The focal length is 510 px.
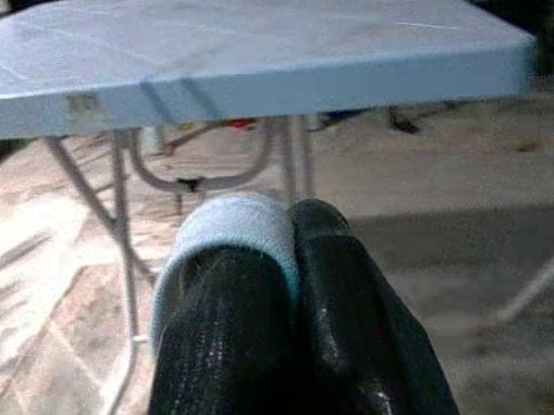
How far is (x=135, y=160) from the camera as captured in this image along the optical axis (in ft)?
3.058

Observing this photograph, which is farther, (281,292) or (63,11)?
(63,11)

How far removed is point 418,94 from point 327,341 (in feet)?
1.354

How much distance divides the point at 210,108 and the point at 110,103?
0.089 metres

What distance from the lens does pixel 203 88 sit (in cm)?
43.9

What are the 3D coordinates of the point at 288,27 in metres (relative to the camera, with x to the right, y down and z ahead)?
(0.012, -0.190, 0.541)

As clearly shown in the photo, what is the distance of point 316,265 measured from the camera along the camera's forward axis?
73 millimetres

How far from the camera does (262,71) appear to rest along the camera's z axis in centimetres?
43.3

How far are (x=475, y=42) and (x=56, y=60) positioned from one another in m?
0.406

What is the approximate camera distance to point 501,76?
1.434ft

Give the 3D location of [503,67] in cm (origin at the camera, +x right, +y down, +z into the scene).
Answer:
(18.4, -11.5, 43.4)

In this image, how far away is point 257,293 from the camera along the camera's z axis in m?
0.063

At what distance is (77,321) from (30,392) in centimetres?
21.1

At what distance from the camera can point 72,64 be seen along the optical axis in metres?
0.504

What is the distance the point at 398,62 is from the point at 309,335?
0.402m

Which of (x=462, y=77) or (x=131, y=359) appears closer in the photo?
(x=462, y=77)

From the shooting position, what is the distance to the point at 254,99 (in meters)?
0.444

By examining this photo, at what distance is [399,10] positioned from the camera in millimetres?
551

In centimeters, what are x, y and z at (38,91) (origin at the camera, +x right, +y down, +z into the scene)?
(-21.6, -10.5, 44.7)

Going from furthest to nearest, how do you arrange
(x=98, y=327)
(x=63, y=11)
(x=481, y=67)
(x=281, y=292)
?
(x=98, y=327) → (x=63, y=11) → (x=481, y=67) → (x=281, y=292)

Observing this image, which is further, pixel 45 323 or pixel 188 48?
pixel 45 323

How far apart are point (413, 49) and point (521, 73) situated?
3.51 inches

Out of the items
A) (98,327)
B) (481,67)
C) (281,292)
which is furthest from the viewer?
(98,327)
